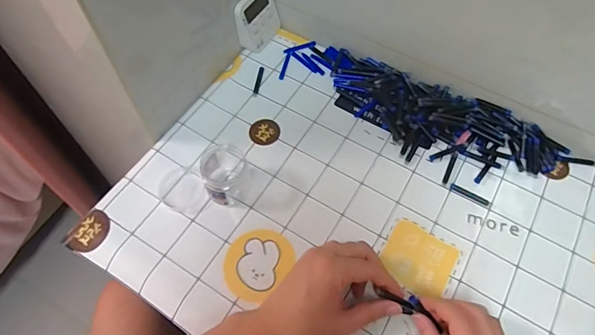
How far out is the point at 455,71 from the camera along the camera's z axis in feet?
1.88

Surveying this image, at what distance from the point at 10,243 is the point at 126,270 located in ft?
2.38

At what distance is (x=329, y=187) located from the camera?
53.7 cm

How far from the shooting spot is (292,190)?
53.5cm

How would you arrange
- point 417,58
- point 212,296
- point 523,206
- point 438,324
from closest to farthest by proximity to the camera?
point 438,324
point 212,296
point 523,206
point 417,58

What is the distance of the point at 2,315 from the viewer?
118.8cm

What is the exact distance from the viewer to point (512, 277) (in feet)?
1.60

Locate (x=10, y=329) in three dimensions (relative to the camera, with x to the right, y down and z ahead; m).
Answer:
(-0.746, 0.418, 1.190)

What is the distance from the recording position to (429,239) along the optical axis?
1.653 feet

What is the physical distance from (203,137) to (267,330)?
10.64 inches

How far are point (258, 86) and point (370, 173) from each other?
203 mm

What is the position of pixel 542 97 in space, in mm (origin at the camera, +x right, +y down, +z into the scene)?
(305, -87, 535)

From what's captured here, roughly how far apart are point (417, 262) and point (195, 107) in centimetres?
34.8

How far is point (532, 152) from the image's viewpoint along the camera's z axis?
0.55 meters

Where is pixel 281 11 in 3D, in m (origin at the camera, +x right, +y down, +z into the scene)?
(-0.024, -0.238, 0.653)

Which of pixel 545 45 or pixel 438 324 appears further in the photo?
pixel 545 45

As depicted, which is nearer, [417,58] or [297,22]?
[417,58]

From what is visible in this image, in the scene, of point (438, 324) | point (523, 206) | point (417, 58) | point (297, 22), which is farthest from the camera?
point (297, 22)

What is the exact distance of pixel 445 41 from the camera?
54.8cm

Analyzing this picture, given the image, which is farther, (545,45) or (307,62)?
(307,62)

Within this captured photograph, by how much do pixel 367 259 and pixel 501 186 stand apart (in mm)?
214

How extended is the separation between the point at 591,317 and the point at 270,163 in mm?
387

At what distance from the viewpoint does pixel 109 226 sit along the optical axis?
1.671 ft
